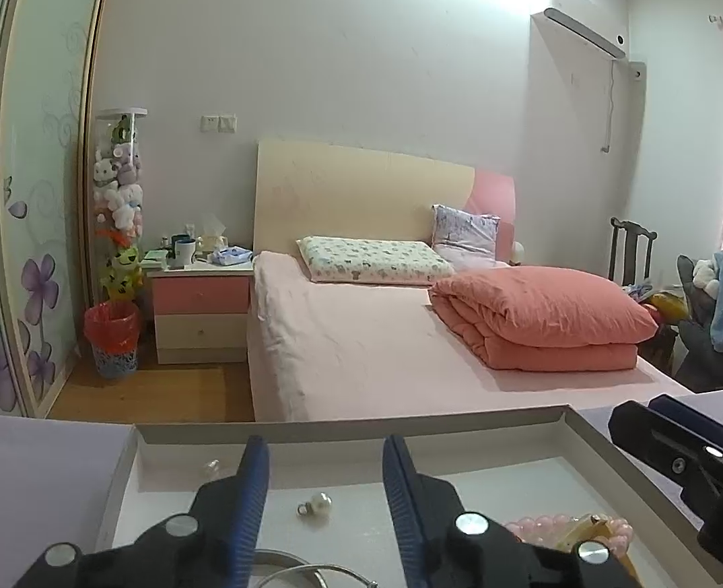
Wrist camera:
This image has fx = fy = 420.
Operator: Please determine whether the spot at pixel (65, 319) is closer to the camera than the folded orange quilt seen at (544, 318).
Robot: no
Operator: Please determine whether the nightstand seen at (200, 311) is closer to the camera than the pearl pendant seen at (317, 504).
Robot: no
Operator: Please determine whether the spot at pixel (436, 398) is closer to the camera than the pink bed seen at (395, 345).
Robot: yes
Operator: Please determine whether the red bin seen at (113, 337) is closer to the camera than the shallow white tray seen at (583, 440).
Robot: no
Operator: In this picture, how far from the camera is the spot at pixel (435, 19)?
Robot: 197 cm, roughly.
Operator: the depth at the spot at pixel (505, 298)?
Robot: Approximately 114 cm.
